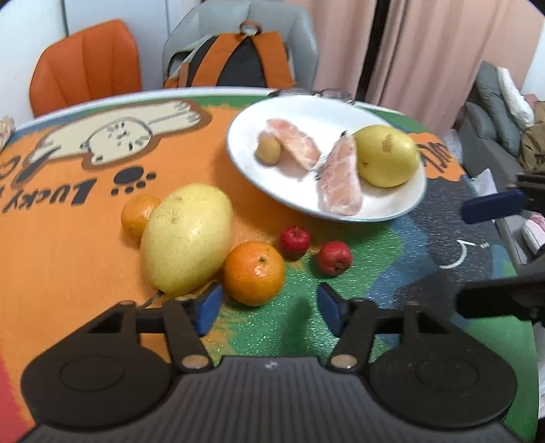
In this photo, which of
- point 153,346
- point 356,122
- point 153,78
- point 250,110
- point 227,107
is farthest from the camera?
point 153,78

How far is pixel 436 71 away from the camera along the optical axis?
113.7 centimetres

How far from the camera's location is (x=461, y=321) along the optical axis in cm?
16.7

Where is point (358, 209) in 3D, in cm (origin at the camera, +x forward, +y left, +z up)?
(18.4, -6.7, 1.3)

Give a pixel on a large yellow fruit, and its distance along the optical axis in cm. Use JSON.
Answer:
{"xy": [187, 239], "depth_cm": 13.8}

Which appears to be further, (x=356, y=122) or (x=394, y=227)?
(x=356, y=122)

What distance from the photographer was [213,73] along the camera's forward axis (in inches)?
21.25

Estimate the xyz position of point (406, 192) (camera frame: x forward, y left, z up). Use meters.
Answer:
(0.220, -0.133, 0.034)

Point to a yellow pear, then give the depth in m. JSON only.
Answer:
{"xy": [387, 160], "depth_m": 0.207}

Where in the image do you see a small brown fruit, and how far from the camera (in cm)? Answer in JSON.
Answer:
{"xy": [269, 149], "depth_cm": 23.8}

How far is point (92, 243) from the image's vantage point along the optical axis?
19.0 cm

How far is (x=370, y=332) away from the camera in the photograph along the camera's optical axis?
7.6 centimetres

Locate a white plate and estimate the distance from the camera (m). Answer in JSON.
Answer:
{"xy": [391, 201], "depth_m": 0.224}

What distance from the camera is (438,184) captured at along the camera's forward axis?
277mm

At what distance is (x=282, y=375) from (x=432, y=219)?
0.850 ft

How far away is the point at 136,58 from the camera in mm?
665

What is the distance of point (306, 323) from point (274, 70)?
59.2 centimetres

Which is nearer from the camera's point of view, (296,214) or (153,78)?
(296,214)

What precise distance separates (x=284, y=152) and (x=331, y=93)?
0.650 ft

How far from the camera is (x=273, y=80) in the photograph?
1.797 ft

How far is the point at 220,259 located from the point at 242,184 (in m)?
0.108
